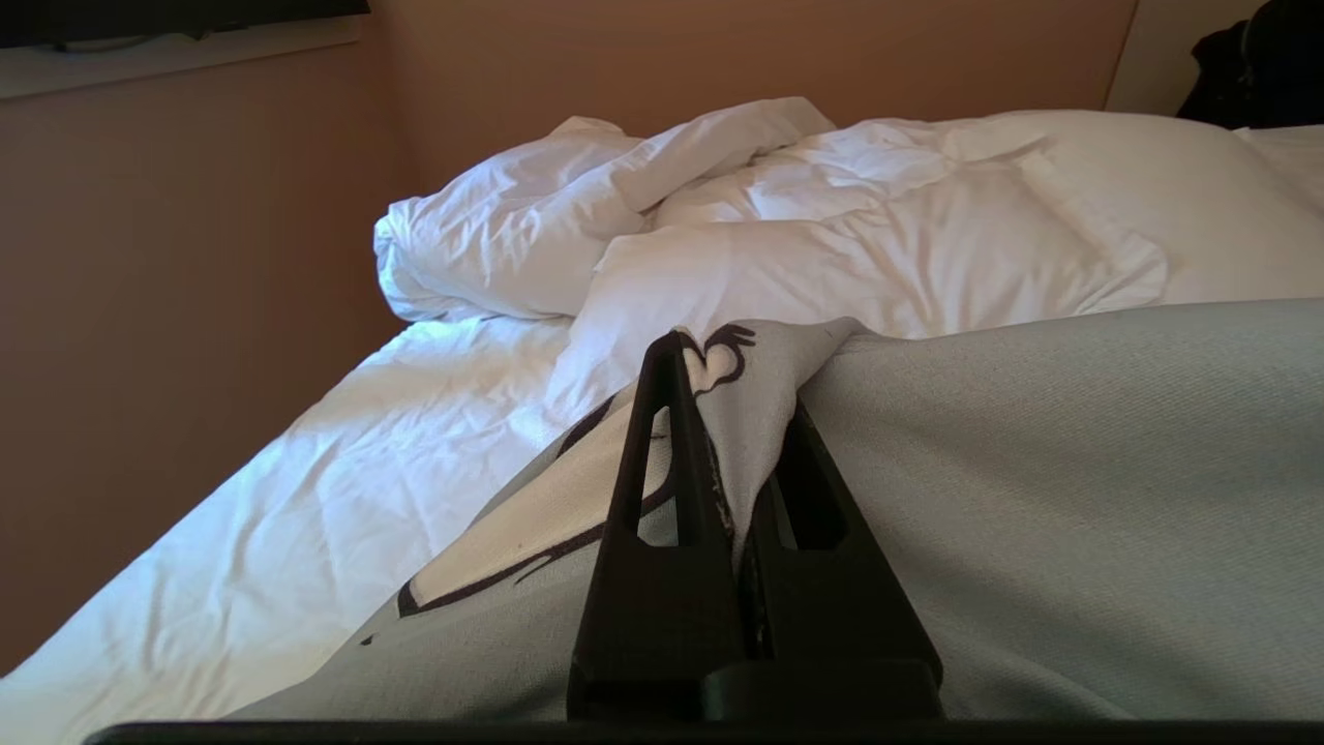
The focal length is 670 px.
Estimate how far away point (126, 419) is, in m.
1.559
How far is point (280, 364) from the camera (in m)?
1.984
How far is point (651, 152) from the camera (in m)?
1.287
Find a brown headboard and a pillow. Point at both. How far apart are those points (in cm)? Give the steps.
Brown headboard: pixel (508, 63), depth: about 234.3 cm
Pillow: pixel (949, 262), depth: about 85.7 cm
Offset in the image plane: about 133.2 cm
Depth offset = 234.3 - 85.7 = 148.6 cm
Distance = sqrt(offset in the image plane^2 + depth offset^2) = sqrt(133.2^2 + 148.6^2) = 199.6 cm
